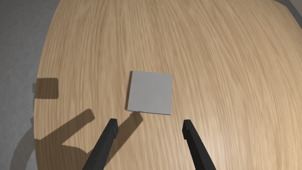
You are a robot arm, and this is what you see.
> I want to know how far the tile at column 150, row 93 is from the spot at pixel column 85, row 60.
About 14.1 centimetres, straight-line.
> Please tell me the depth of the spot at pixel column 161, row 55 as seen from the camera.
It's 26.1 centimetres away.
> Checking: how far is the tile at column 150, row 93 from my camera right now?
I'd say 22.5 centimetres.
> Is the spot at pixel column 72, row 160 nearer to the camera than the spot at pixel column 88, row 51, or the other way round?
It's the spot at pixel column 72, row 160.
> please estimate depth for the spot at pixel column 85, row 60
It's 24.7 centimetres away.
